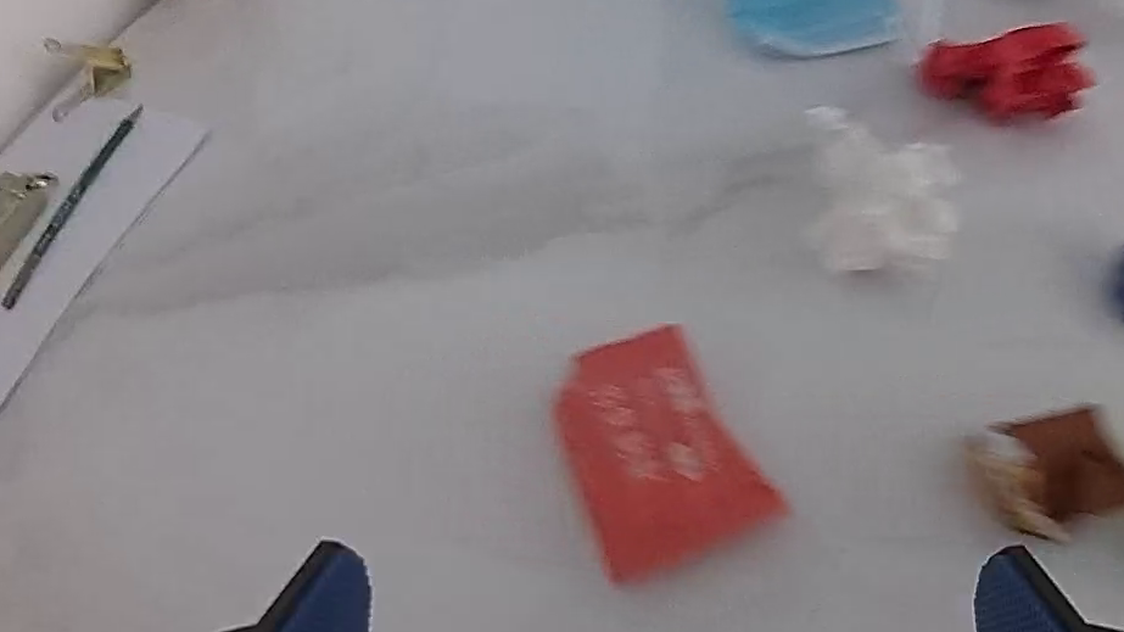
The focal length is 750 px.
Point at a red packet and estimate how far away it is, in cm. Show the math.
Position in the image: (667, 466)
Edges: (574, 490), (720, 417)
Apparent span = √((720 - 574)² + (490 - 417)²) = 163 px
True span ≈ 5.1 cm
Depth = focal length · true span / apparent span = 750 · 5.1 / 163 = 23.5 cm
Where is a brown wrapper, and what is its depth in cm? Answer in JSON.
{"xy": [1057, 470], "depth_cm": 22.0}
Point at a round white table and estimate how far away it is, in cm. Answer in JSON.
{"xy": [467, 147], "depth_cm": 32.1}
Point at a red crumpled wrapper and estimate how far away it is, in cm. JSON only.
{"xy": [1011, 71], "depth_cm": 29.4}
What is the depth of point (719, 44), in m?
0.357
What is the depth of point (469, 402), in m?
0.257
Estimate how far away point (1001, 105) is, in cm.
30.6
